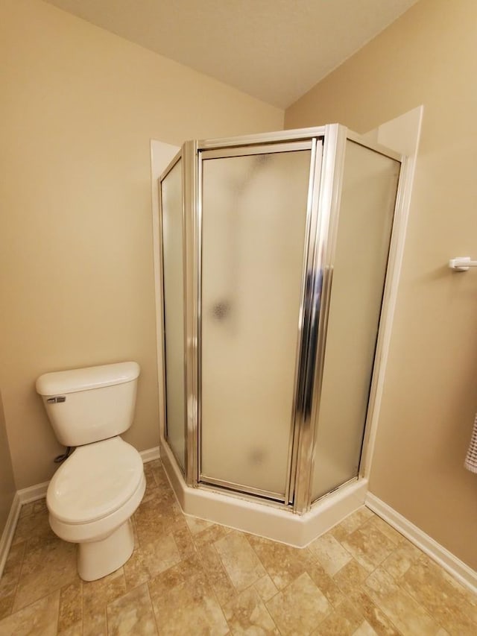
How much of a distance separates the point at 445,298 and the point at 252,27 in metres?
1.59

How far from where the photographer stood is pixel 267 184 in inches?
43.1

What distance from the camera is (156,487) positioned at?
1.60 m

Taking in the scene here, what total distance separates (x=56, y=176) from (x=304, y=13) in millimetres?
1403

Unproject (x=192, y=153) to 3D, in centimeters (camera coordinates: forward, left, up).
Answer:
(111, 20, 72)

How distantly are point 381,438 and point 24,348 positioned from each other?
6.60 ft

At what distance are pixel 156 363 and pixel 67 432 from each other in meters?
0.60

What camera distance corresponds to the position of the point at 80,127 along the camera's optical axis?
4.23 ft

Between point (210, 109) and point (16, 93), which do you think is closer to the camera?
point (16, 93)

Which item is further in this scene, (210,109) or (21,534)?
(210,109)

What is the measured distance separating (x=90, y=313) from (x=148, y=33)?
1.47 metres

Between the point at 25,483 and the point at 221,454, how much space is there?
3.80 feet

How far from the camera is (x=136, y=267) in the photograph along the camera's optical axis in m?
1.55

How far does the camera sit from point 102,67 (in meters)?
1.29

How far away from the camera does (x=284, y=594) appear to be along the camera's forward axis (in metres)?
1.07

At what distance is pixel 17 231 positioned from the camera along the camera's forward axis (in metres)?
1.23

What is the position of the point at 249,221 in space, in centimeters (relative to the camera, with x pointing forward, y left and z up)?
(114, -5, 44)

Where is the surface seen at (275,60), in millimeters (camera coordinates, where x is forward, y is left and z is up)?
(1401, -205, 1433)

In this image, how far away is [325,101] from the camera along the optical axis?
155 cm

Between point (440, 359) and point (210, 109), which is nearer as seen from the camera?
point (440, 359)

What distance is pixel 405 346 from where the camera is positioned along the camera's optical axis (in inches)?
51.3
